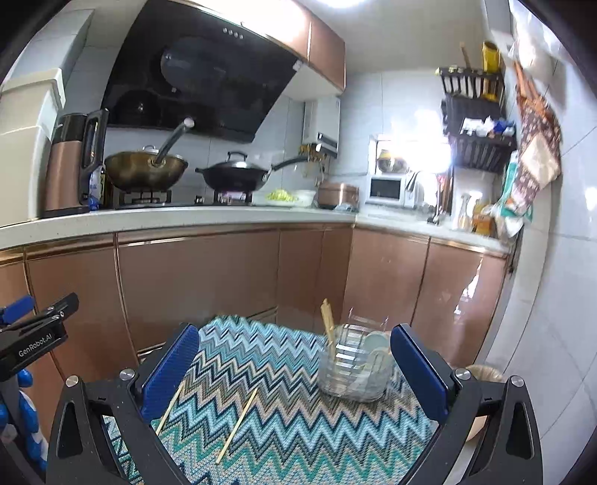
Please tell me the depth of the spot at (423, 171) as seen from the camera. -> 1305 millimeters.
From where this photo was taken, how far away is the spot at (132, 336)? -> 476 millimeters.
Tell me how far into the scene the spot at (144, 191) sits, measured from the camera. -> 648 millimeters.
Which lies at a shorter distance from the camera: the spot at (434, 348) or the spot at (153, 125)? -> The spot at (153, 125).
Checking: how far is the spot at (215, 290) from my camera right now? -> 671 millimeters.
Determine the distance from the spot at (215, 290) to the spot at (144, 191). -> 434 millimeters.
